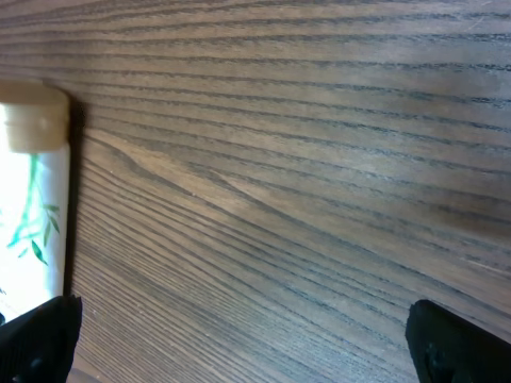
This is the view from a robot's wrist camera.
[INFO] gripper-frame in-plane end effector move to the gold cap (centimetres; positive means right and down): -11, -4
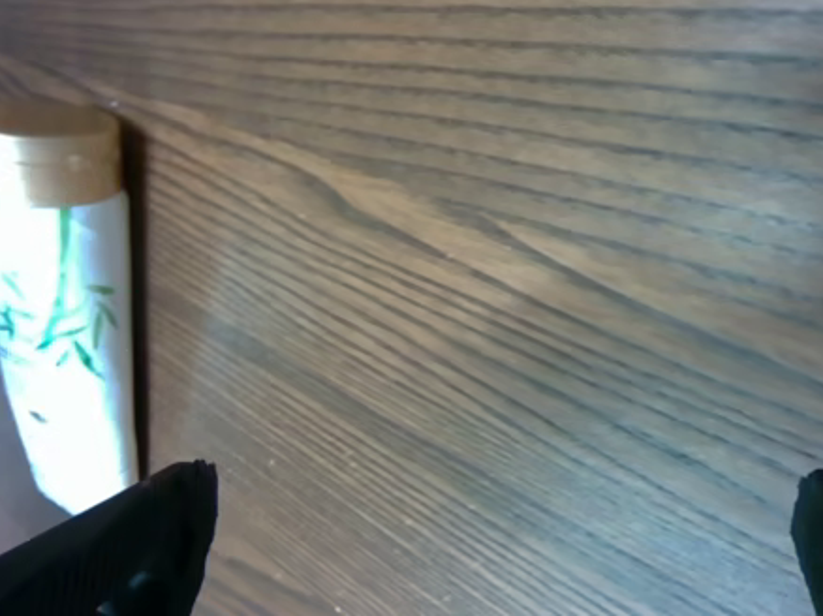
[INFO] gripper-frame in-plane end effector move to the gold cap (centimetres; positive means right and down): -16, -3
